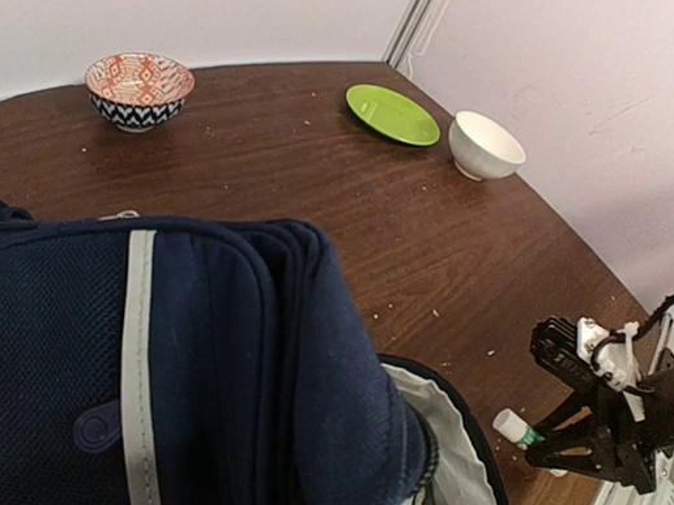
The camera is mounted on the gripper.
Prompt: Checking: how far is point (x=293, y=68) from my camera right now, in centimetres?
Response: 66.0 centimetres

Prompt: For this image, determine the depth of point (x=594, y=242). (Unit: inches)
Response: 27.1 inches

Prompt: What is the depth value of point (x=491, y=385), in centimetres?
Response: 37.6 centimetres

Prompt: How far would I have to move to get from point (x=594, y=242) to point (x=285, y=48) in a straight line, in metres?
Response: 0.625 metres

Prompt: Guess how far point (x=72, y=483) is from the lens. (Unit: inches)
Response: 4.1 inches

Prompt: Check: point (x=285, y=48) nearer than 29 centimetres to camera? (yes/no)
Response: no

